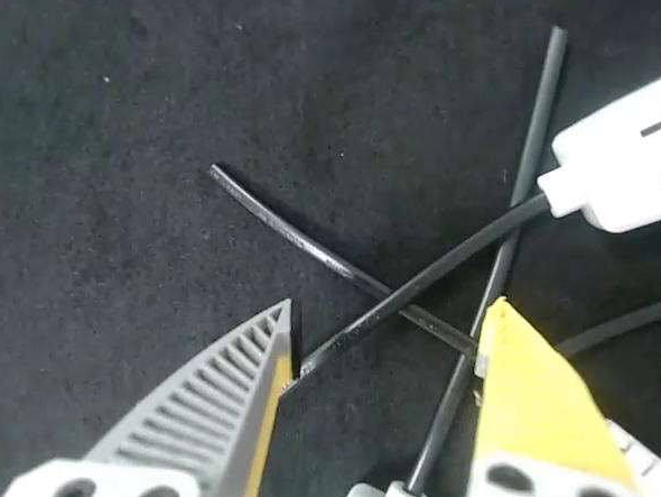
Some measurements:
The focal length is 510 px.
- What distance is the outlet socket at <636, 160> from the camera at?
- It's 12 cm away.
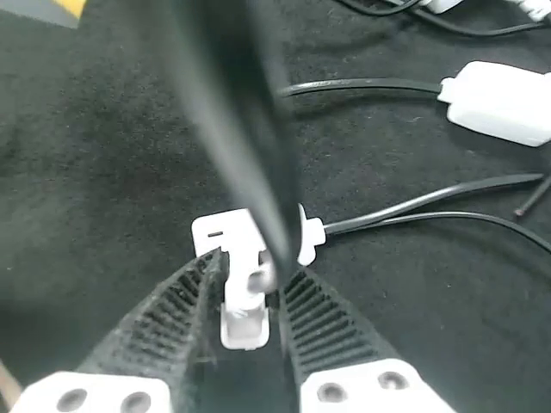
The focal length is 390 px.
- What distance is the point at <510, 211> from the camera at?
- It's 19 cm away.
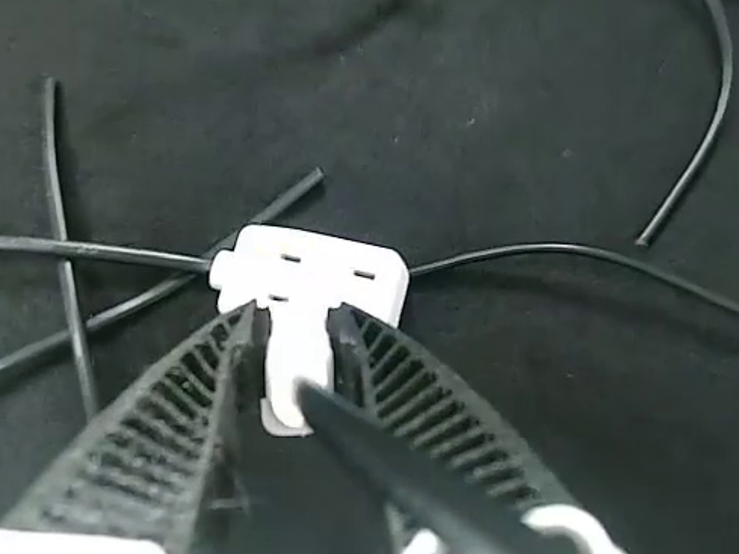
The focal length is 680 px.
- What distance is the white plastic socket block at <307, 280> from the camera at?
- It's 18 cm away.
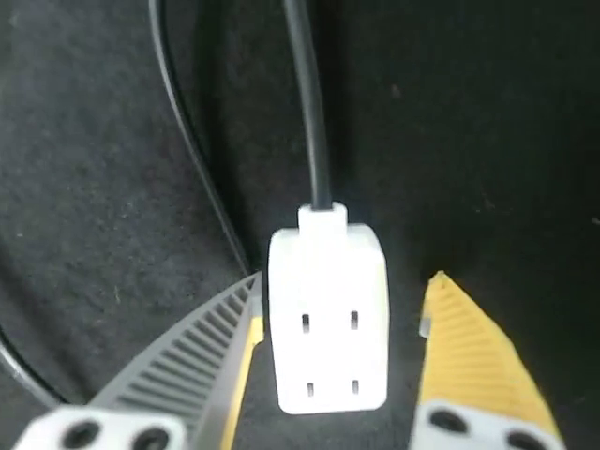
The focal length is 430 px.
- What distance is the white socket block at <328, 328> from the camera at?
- It's 10 cm away.
